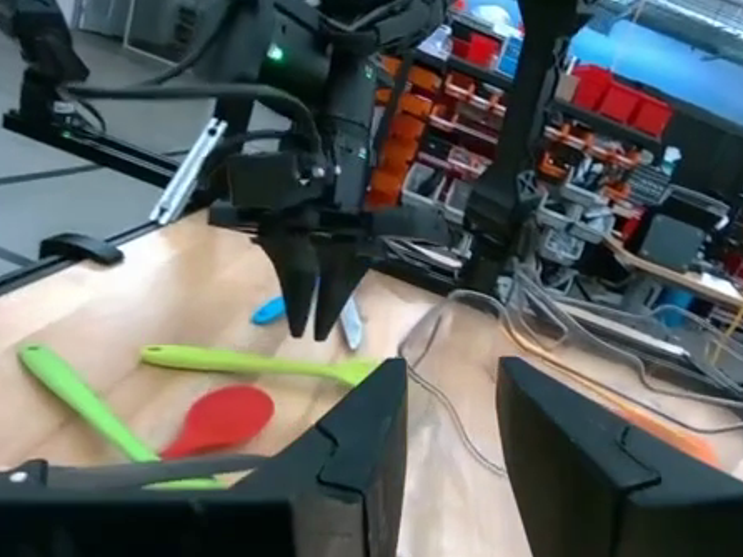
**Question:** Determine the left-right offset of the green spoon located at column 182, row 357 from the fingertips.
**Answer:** left by 157 millimetres

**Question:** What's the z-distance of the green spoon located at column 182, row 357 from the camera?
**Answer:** 364 millimetres

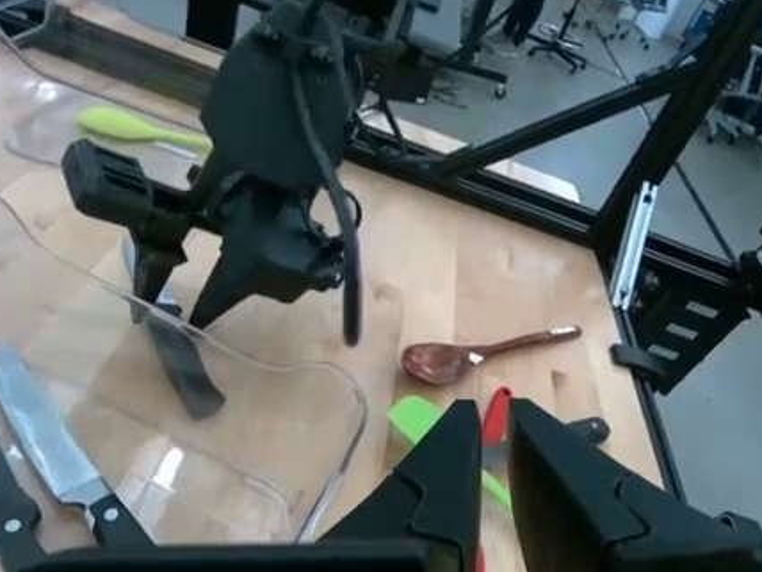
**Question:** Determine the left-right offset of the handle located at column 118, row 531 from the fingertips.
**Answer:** left by 159 millimetres

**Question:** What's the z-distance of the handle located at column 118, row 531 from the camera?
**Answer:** 269 millimetres

